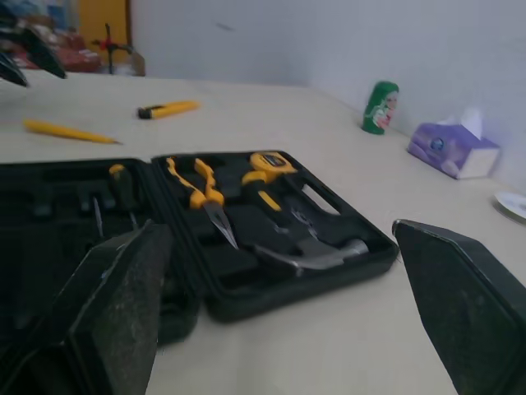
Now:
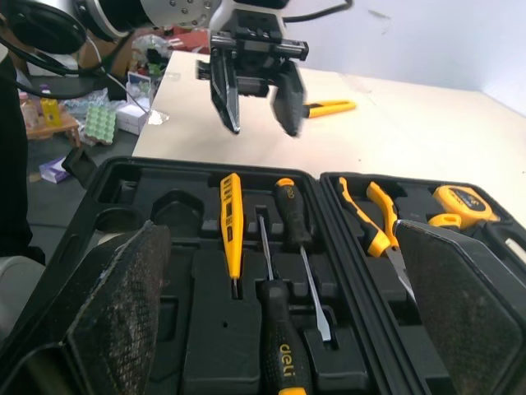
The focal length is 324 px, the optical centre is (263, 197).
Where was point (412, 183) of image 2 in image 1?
[231, 155]
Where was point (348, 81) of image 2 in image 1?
[193, 84]
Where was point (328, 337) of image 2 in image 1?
hidden
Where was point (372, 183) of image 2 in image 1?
[197, 159]
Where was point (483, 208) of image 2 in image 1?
[284, 164]
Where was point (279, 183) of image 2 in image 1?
[111, 169]
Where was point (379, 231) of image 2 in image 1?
[195, 191]
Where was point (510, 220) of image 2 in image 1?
[304, 170]
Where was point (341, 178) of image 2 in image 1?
[168, 159]
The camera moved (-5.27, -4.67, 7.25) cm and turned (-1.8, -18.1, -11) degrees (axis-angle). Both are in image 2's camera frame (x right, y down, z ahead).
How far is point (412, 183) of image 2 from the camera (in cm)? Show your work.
Match in image 1: (231, 155)
Lens distortion: small
With the camera's turn undone = (231, 155) rotated by (1.8, 18.1, 11) degrees = (344, 148)
Shift in x = 344 - 412 = -68 px
Pixels from centre = 344 - 263 = 81 px
Depth = (focal length · move right - pixels from centre · move ahead) / shift = (324 · (-5.27) - 81 · 7.25) / (-68) = (-1707.48 - 587.25) / (-68) = -2294.73 / (-68) = 33.7 cm
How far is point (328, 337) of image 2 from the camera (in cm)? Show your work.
Match in image 1: hidden, so can't triangulate
Estimated depth ≈ 18.8 cm
